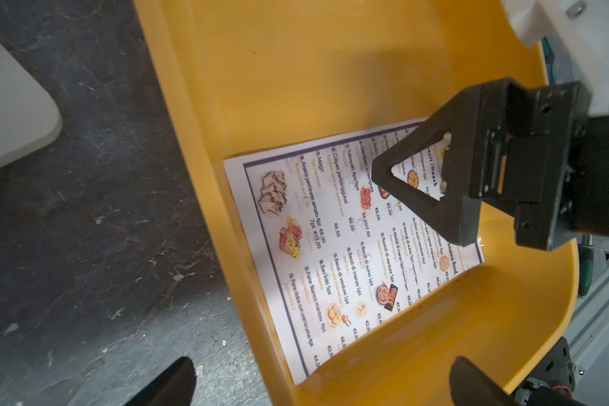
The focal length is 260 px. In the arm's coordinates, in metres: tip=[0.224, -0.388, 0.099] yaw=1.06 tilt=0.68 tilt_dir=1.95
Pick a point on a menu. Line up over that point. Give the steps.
Menu: at (348, 255)
Spot straight below the gripper: (263, 314)
Error right in the image ≈ 0.062 m
Error up in the image ≈ 0.033 m
Image right, in the arm's axes = (cos(yaw), sin(yaw)) = (cos(1.06), sin(1.06)) = (0.489, 0.872)
Image up, in the arm's axes = (-sin(yaw), cos(yaw)) = (-0.872, 0.489)
Move = error right × image right + error up × image up = 0.062 × (0.489, 0.872) + 0.033 × (-0.872, 0.489) = (0.002, 0.070) m
New position = tip + move = (0.224, -0.388) + (0.002, 0.070) = (0.226, -0.318) m
Length of the move = √(0.002² + 0.070²) = 0.070 m
Lined up before moving (within 0.02 m)? 0.070 ≥ 0.02, so no
